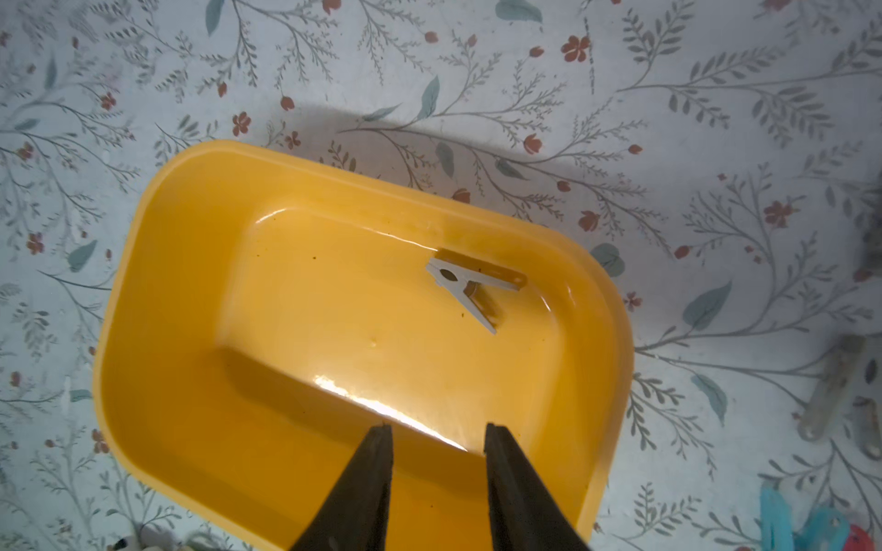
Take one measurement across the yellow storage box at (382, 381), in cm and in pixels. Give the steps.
Actual size ≈ 24.8 cm
Endpoints: (107, 307), (615, 445)
Apparent size = √((615 − 107)² + (445 − 307)²) = 526 px
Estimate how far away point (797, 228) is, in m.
0.17
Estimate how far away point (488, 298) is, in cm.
19.3
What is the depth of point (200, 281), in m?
0.20
